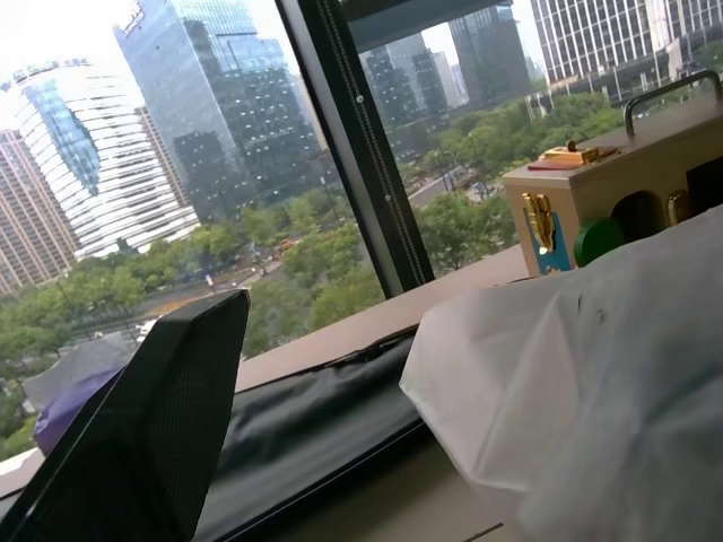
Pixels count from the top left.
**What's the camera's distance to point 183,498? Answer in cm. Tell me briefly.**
The range from the camera to point 183,498 is 6.9 centimetres.

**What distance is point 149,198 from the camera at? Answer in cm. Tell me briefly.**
The estimated depth of point 149,198 from the camera is 131.3 centimetres.

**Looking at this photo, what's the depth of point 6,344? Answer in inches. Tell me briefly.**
From the lens, point 6,344 is about 47.0 inches away.

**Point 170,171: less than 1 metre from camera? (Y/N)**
N.

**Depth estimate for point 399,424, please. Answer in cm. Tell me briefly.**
Seen from the camera, point 399,424 lies at a depth of 23.0 centimetres.

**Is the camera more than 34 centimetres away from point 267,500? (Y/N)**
N.

